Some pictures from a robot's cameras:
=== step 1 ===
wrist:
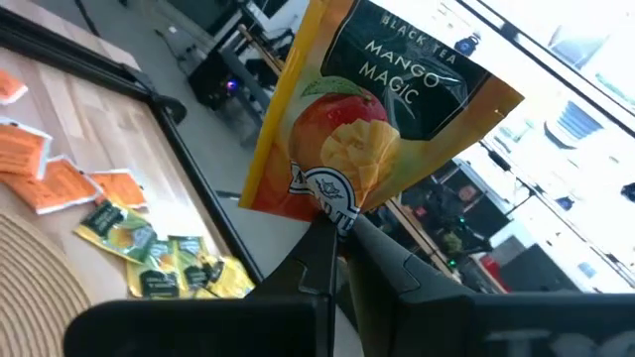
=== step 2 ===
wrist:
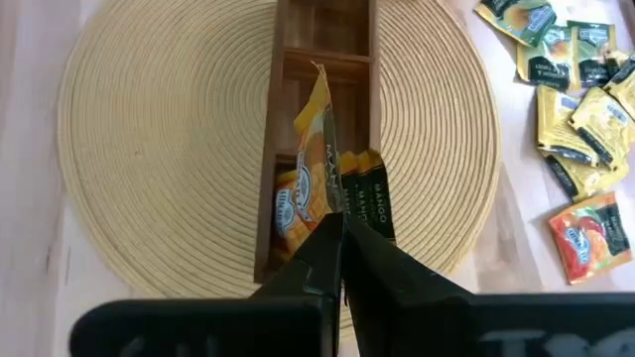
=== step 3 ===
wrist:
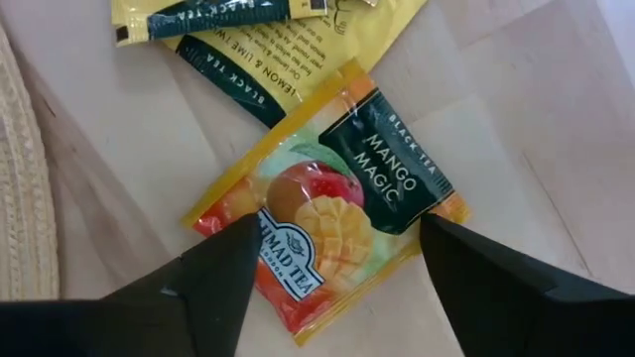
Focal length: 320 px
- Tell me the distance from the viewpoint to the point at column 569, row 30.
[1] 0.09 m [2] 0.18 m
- [1] 0.09 m
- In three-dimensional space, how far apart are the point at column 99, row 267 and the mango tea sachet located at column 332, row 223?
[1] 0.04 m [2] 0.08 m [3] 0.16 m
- [2] 0.08 m
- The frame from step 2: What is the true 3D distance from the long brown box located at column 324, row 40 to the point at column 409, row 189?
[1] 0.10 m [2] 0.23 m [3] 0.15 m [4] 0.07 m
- [3] 0.15 m
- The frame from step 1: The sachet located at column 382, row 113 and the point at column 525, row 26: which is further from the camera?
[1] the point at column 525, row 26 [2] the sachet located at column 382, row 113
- [1] the point at column 525, row 26
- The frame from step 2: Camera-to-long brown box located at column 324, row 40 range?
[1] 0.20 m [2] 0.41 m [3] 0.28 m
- [3] 0.28 m
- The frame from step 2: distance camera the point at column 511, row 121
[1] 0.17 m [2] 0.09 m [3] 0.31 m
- [3] 0.31 m
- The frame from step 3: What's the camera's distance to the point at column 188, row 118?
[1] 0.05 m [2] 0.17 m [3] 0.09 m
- [3] 0.09 m
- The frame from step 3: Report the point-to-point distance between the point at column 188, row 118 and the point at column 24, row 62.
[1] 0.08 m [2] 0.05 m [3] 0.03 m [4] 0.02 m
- [2] 0.05 m
